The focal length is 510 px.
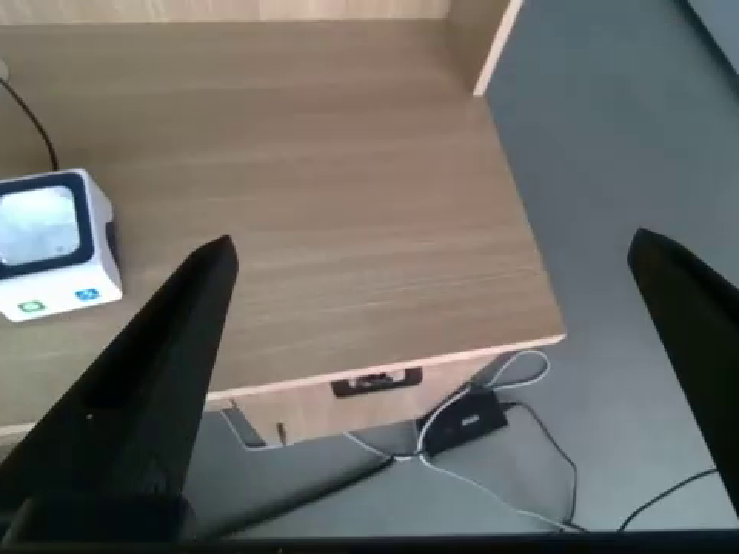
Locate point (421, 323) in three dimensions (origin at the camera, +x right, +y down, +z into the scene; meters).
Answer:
(0.054, 0.048, 0.522)

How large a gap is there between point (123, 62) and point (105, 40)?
34 mm

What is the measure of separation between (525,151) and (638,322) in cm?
58.9

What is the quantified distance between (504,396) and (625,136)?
37.39 inches

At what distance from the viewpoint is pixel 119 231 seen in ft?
1.677

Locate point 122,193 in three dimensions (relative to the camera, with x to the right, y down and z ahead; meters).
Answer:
(-0.254, -0.087, 0.528)

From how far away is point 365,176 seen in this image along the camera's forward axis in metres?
0.580

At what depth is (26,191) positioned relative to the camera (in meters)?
0.453

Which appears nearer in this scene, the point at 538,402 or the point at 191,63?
the point at 191,63

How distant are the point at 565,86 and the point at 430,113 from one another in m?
1.207

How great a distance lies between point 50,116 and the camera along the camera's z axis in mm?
535

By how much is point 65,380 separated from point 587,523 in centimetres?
116.8

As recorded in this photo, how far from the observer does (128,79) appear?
560mm

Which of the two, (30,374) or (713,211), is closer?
(30,374)

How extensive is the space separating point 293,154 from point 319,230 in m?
0.099

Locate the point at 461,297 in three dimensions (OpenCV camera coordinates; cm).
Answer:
(9.9, 2.2, 53.9)

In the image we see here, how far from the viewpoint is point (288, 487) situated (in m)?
1.117

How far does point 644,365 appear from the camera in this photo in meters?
1.320

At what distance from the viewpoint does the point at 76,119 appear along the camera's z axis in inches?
21.17

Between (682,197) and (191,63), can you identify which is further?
(682,197)

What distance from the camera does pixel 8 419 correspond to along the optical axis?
1.399ft
